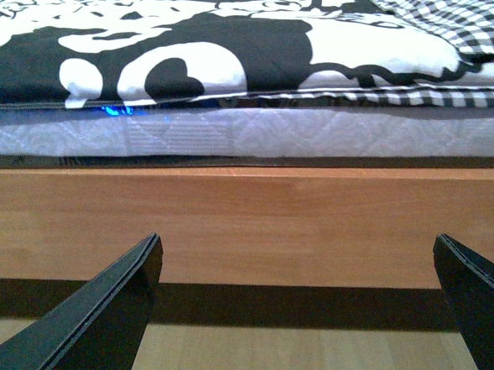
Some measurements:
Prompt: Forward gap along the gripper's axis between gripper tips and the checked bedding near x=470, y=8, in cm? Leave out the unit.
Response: 36.2

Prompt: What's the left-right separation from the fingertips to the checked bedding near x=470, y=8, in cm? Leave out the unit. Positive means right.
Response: +23.0

